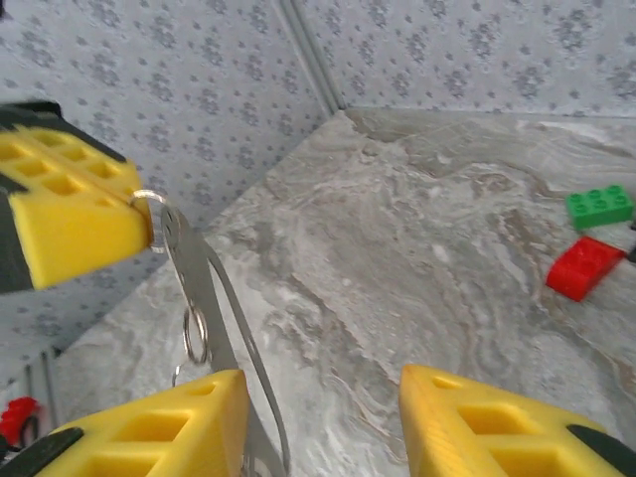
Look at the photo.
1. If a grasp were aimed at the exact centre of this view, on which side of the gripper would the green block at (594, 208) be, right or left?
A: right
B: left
A
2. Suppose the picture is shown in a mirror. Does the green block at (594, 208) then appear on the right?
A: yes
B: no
B
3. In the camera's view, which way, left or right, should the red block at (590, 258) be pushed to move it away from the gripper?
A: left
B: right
B
